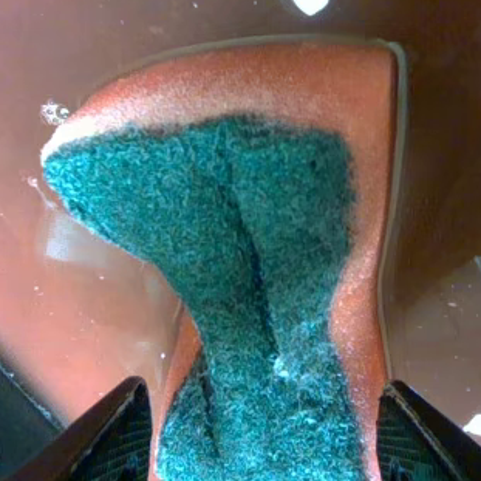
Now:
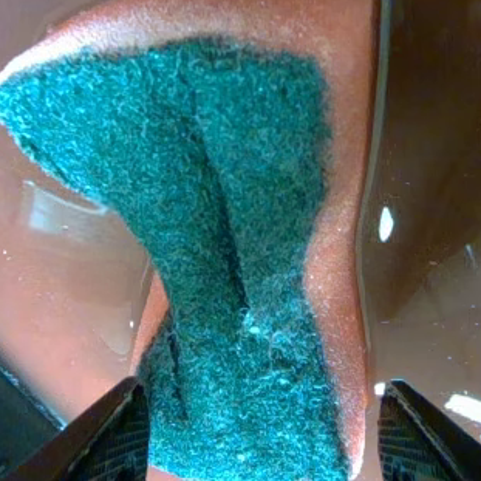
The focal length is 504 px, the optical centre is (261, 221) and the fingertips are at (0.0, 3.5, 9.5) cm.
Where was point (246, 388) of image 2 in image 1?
[276, 428]
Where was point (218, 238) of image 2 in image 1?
[251, 293]
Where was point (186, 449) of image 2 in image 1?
out of view
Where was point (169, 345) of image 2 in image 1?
[201, 386]
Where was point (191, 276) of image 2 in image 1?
[226, 328]
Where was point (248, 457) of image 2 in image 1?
out of view
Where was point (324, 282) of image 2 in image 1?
[348, 326]
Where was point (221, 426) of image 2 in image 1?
[252, 464]
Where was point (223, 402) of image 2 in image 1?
[254, 442]
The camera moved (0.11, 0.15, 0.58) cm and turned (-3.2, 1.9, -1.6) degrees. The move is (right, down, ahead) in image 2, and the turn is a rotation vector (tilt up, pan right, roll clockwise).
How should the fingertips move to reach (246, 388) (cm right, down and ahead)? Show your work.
Match in image 1: (276, 428)
Lens distortion: small
Without the rotation = (276, 428) rotated by (3.2, -1.9, 1.6) degrees = (254, 396)
Parallax in x = 254 - 246 = 8 px, too small to triangulate
Estimated depth ≈ 8.9 cm
Right of the camera = (x - centre x) * depth / focal length = (246 - 261) * 8.9 / 504 = -0.3 cm
Down from the camera = (y - centre y) * depth / focal length = (388 - 221) * 8.9 / 504 = 2.9 cm
Offset = (right, down, depth) - fingertips = (-0.3, 2.9, 8.9) - (0.0, 3.5, 9.5) = (-0.3, -0.6, -0.6) cm
Between the fingers? yes
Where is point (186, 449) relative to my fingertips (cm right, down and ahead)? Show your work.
Match in image 1: out of view, so can't triangulate
Estimated depth ≈ 9.9 cm
Right of the camera = (x - centre x) * depth / focal length = (186 - 261) * 9.9 / 504 = -1.5 cm
Down from the camera = (y - centre y) * depth / focal length = (449 - 221) * 9.9 / 504 = 4.5 cm
Offset = (right, down, depth) - fingertips = (-1.5, 4.5, 9.9) - (0.0, 3.5, 9.5) = (-1.5, 1.0, 0.4) cm
Between the fingers? maybe
